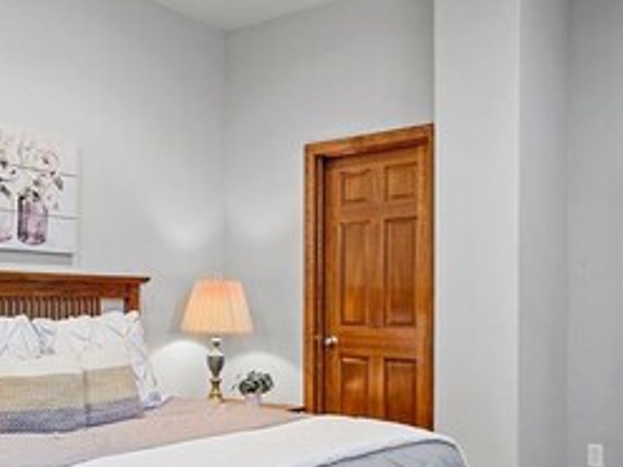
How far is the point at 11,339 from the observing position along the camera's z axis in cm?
329

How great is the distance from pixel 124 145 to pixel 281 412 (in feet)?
6.16

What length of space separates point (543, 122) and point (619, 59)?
58 centimetres

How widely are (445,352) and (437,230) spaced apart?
61 cm

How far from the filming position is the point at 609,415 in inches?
159

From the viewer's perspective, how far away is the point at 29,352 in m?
3.34

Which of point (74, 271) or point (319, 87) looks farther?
point (319, 87)

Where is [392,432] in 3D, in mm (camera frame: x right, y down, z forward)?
(302, 748, 2917)

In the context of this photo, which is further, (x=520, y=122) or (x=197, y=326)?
(x=197, y=326)

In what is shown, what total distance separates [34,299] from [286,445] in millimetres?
1835

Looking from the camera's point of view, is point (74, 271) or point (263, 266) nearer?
point (74, 271)

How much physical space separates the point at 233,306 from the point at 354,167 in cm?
108

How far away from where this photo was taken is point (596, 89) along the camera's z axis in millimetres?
4281

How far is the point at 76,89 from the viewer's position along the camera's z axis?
4.29 meters

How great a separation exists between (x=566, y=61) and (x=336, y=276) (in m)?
1.71

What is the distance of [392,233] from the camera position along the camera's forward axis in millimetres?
4516

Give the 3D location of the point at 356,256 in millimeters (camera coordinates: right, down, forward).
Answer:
(266, 145, 4681)

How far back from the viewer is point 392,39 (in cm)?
459

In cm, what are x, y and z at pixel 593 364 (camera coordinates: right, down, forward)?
(147, 69, 412)

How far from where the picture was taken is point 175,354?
15.5 feet

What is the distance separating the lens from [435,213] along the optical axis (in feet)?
13.4
